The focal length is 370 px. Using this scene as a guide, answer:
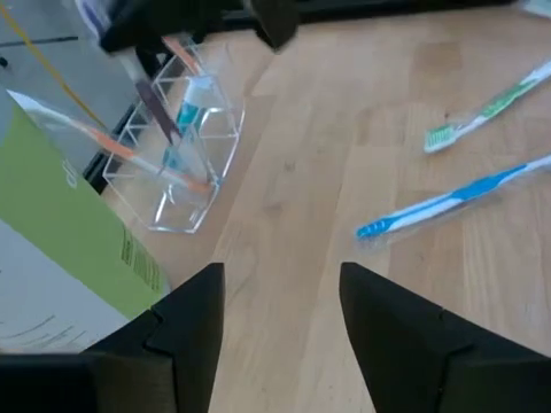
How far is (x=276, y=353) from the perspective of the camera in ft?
0.831

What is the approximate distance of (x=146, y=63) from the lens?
0.533m

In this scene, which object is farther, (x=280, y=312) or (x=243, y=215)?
(x=243, y=215)

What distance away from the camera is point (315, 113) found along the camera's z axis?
1.311ft

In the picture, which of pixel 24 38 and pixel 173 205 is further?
pixel 24 38

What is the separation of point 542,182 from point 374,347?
27.9cm

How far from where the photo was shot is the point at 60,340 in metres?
0.202

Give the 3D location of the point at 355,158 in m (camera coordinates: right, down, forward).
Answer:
(0.072, -0.044, 0.348)

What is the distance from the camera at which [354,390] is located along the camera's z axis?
0.230 meters

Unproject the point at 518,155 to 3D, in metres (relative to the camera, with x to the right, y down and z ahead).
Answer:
(0.195, -0.041, 0.314)

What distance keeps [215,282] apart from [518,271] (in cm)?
24.3

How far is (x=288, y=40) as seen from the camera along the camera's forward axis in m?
0.211

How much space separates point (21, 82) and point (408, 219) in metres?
3.177

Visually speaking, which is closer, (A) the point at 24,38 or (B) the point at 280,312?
(B) the point at 280,312

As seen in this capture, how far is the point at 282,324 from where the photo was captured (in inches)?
10.44

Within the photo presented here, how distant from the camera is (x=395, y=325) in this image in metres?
0.075

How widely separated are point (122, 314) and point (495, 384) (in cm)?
22.4

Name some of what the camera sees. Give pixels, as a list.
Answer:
- toothbrushing station (177, 155)
- handle (157, 109)
